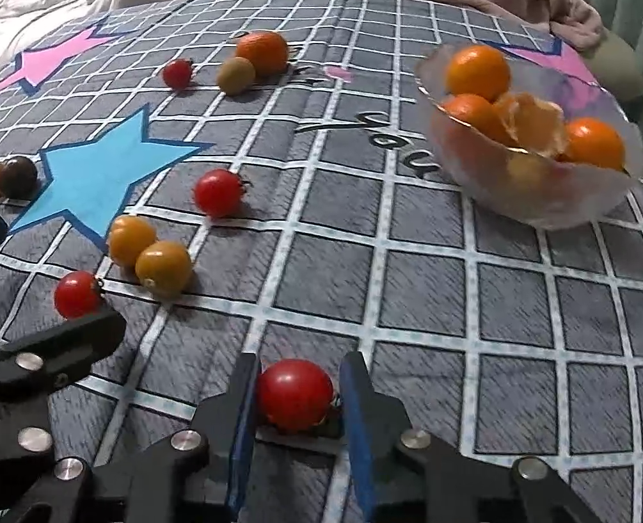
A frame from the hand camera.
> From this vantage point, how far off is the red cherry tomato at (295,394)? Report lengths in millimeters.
106 mm.
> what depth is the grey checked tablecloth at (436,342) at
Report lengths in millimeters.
136 mm.
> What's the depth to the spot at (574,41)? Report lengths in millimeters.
551 mm.
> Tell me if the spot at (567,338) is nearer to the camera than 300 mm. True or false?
True.
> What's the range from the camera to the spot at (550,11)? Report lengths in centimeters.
58.6 cm.
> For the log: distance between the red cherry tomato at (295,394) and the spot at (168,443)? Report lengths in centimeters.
4.1 cm.
